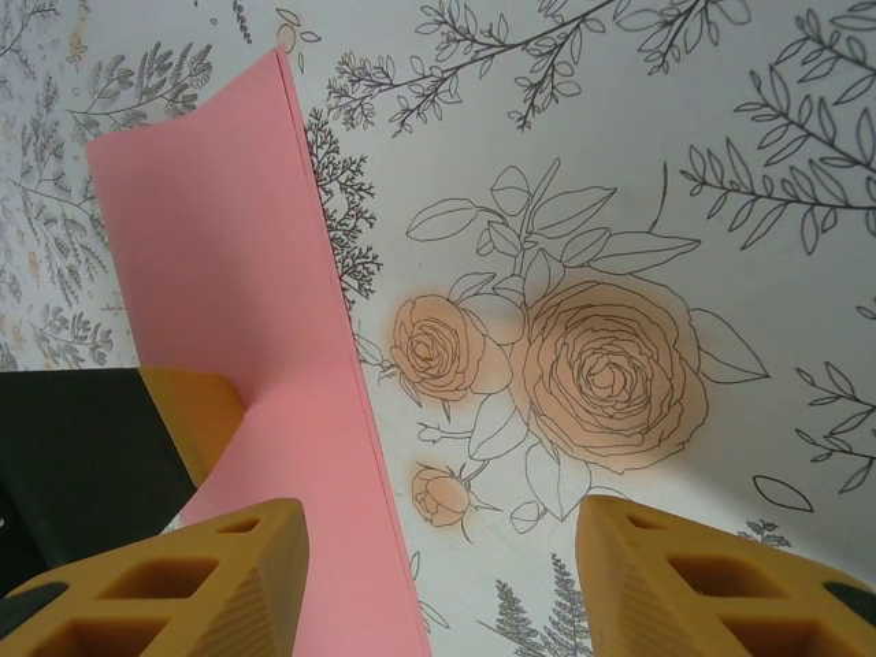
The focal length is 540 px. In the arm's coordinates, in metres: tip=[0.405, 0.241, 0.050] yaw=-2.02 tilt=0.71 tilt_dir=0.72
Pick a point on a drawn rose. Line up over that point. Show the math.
Drawn rose: pixel (607, 386)
Where the gripper would land: (536, 456)
Error right in the image ≈ 0.015 m
Error up in the image ≈ 0.019 m
Image right, in the arm's axes = (cos(yaw), sin(yaw)) = (cos(-2.02), sin(-2.02)) = (-0.434, -0.901)
Image up, in the arm's axes = (-sin(yaw), cos(yaw)) = (0.901, -0.434)
Move = error right × image right + error up × image up = 0.015 × (-0.434, -0.901) + 0.019 × (0.901, -0.434) = (0.011, -0.022) m
Target = tip + move = (0.405, 0.241) + (0.011, -0.022) = (0.416, 0.219) m
Length of the move = √(0.011² + (-0.022)²) = 0.025 m
Lined up before the move (within 0.02 m)? 0.025 ≥ 0.02, so no
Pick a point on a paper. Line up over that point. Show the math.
Paper: pixel (208, 197)
Where the gripper would land: (536, 456)
Error right in the image ≈ -0.118 m
Error up in the image ≈ 0.059 m
Image right, in the arm's axes = (cos(yaw), sin(yaw)) = (cos(-2.02), sin(-2.02)) = (-0.434, -0.901)
Image up, in the arm's axes = (-sin(yaw), cos(yaw)) = (0.901, -0.434)
Move = error right × image right + error up × image up = -0.118 × (-0.434, -0.901) + 0.059 × (0.901, -0.434) = (0.104, 0.081) m
Target = tip + move = (0.405, 0.241) + (0.104, 0.081) = (0.509, 0.322) m
Length of the move = √(0.104² + 0.081²) = 0.132 m
Lined up before the move (within 0.02 m)? 0.132 ≥ 0.02, so no
